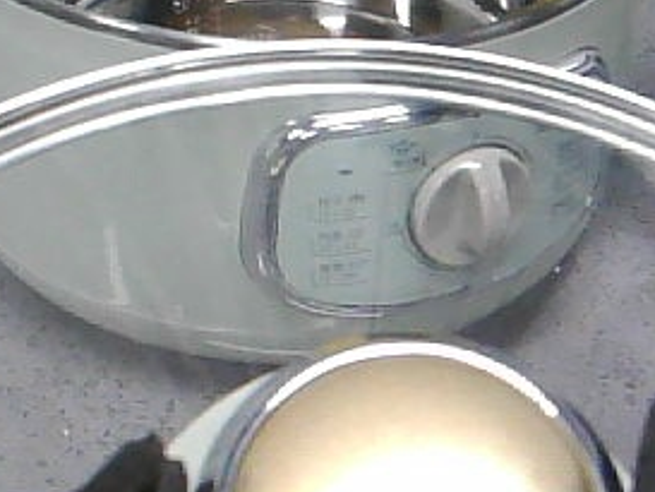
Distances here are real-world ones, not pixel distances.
Between the spot at pixel x=8, y=118 and the spot at pixel x=634, y=183, how far is it?
320 millimetres
Report the depth value at the spot at pixel x=27, y=440.
379 millimetres
Tell me the distance between the camera and the spot at pixel x=130, y=327.
378 millimetres
how about the spot at pixel x=291, y=49, is it farther than 480 millimetres from the camera
no
Taking depth into account, what's the distance between the spot at pixel x=437, y=236 and the spot at pixel x=130, y=327?
105 millimetres
